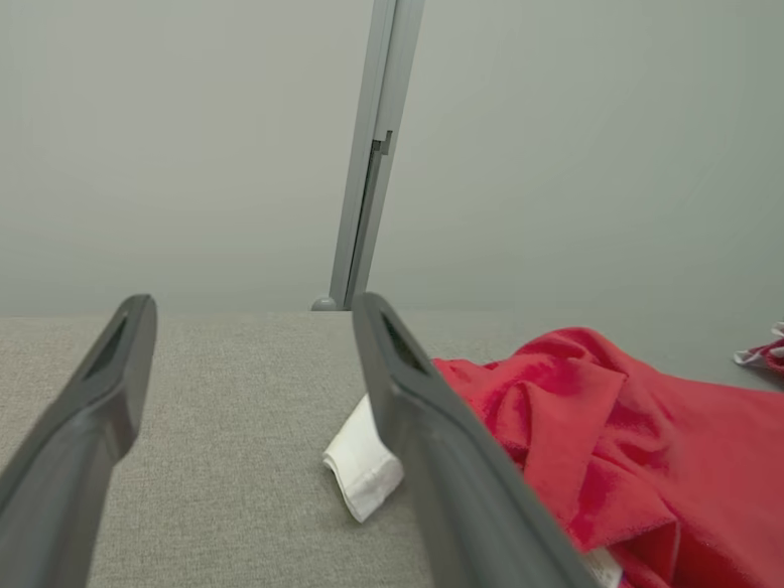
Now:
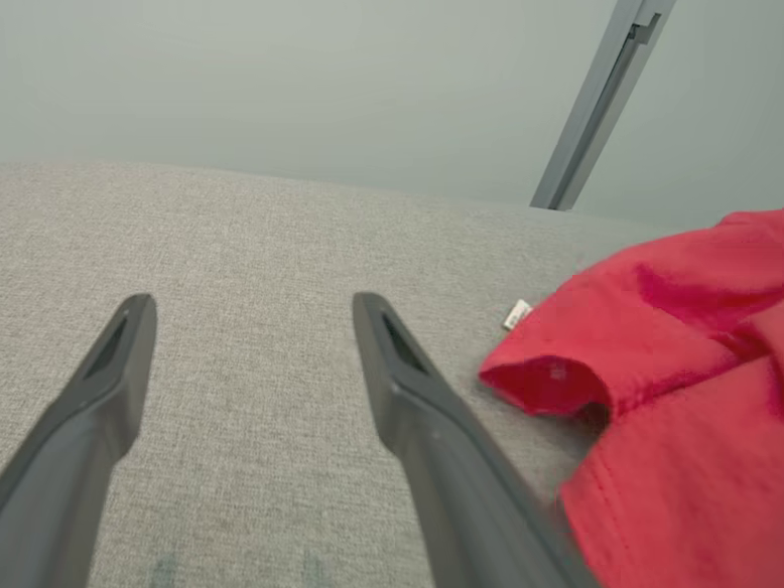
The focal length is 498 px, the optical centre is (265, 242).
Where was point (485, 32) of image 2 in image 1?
[255, 157]
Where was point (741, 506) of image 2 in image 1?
out of view
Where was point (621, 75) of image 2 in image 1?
[375, 181]
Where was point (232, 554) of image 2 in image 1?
out of view
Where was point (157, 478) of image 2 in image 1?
out of view
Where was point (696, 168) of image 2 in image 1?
[454, 248]
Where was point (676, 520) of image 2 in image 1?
out of view
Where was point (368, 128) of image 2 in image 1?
[168, 249]
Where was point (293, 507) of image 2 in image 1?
out of view
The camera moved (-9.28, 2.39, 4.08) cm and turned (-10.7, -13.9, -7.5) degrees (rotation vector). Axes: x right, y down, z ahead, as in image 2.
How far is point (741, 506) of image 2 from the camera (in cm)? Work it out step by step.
Match in image 1: out of view, so can't triangulate
Estimated depth ≈ 13.9 cm
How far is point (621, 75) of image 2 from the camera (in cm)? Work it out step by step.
Match in image 1: (375, 181)
Lens distortion: too large to triangulate
Estimated depth ≈ 60.4 cm
